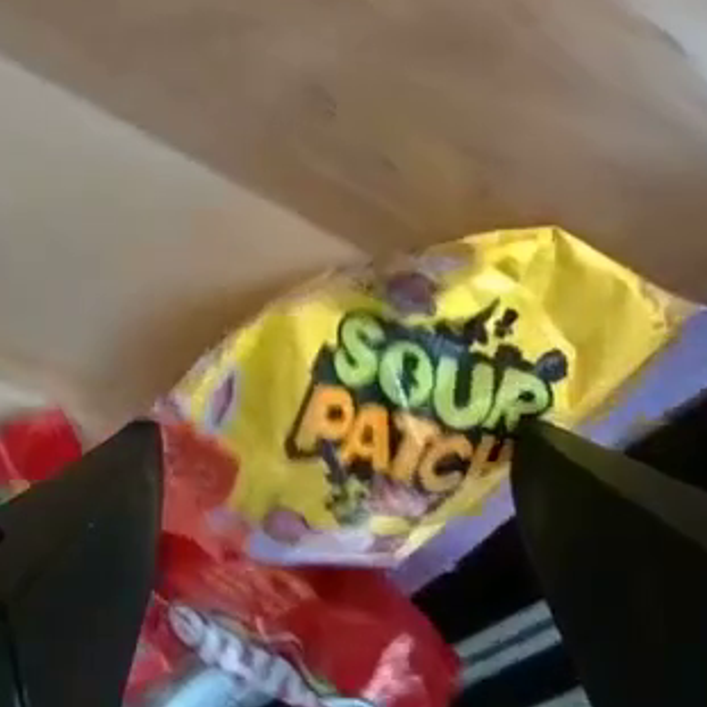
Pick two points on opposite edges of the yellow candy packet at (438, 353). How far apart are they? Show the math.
True size: about 7.0 cm
Edge pixels: (228, 518), (580, 244)
Size in the image = sqrt((580 - 228)^2 + (518 - 244)^2) = 446 px
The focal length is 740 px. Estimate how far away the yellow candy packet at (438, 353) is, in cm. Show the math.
Distance = focal length * true size / size in the image = 740 * 7.0 / 446 = 11.6 cm
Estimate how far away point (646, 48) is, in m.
0.084
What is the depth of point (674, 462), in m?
0.132
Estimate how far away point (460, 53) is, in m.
0.083
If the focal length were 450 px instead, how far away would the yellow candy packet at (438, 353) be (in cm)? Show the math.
Distance = focal length * true size / size in the image = 450 * 7.0 / 446 = 7.1 cm
